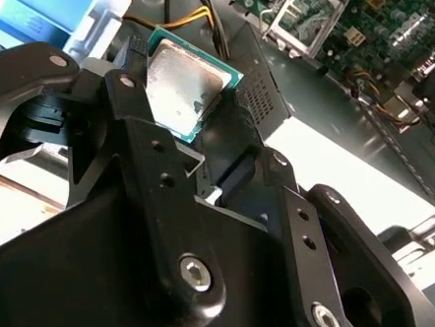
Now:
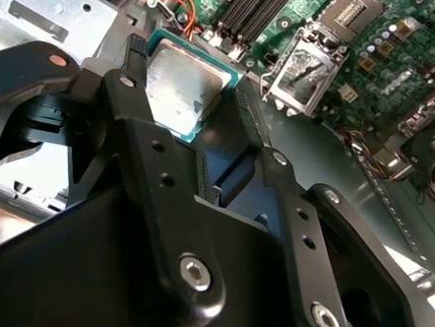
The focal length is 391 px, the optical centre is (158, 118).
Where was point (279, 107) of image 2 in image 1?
[281, 47]
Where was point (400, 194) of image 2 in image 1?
[411, 142]
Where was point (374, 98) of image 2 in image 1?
[383, 44]
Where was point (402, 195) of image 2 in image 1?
[413, 142]
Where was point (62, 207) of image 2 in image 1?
hidden
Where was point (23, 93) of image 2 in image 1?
on the gripper
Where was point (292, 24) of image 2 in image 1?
out of view
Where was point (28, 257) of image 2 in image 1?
on the gripper
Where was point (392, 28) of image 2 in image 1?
out of view
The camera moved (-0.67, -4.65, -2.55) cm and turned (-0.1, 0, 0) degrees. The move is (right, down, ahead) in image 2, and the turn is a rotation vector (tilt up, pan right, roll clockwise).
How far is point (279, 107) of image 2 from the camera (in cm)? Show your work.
In image 1: (281, 47)
Lens distortion: small
With the camera's turn undone = (281, 47) rotated by (0.1, 0, 0) degrees = (281, 46)
Parallax in y = 46 - 107 = -61 px
Pixels from centre = 46 - 118 = -72 px
Depth = (focal length * move down - pixels from centre * move ahead) / parallax = (391 * (-4.65) - (-72) * (-2.55)) / (-61) = (-1818.15 - 183.6) / (-61) = -2001.75 / (-61) = 32.8 cm
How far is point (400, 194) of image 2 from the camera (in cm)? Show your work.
In image 1: (411, 142)
Lens distortion: small
With the camera's turn undone = (411, 142) rotated by (0.1, 0, 0) degrees = (411, 141)
Parallax in y = 141 - 194 = -53 px
Pixels from centre = 141 - 118 = 23 px
Depth = (focal length * move down - pixels from centre * move ahead) / parallax = (391 * (-4.65) - 23 * (-2.55)) / (-53) = (-1818.15 - (-58.65)) / (-53) = -1759.5 / (-53) = 33.2 cm
